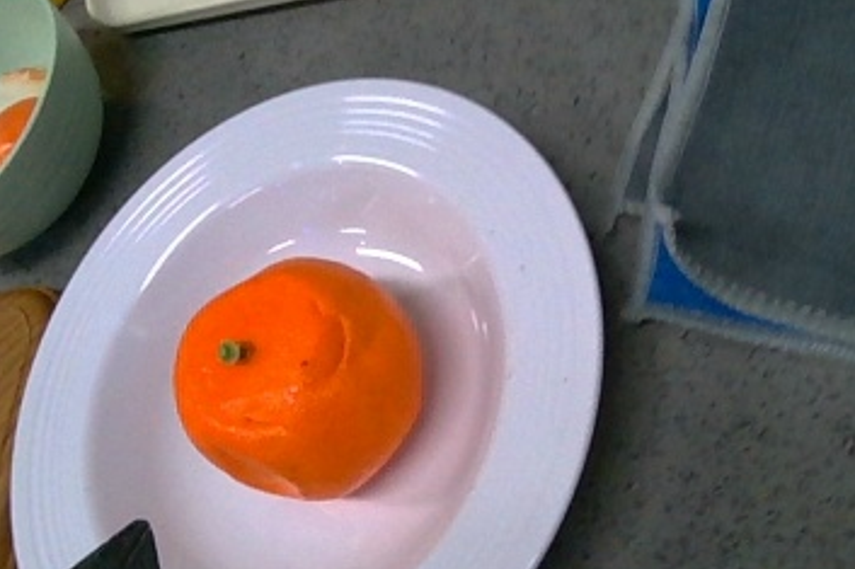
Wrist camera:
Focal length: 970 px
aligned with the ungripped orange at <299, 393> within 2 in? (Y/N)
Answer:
N
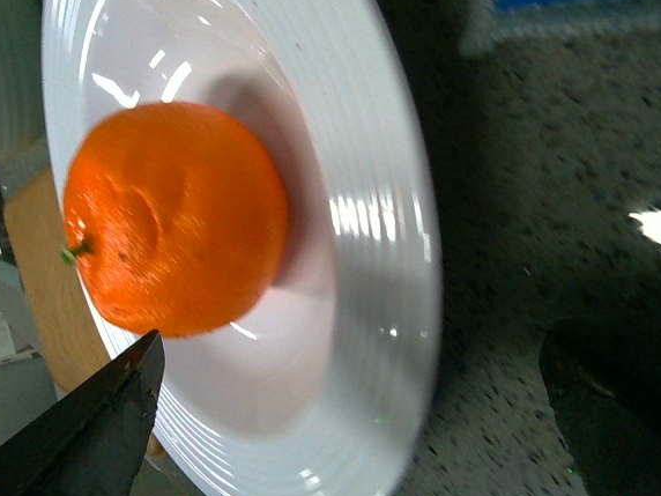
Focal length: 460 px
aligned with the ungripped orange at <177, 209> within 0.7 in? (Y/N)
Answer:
N
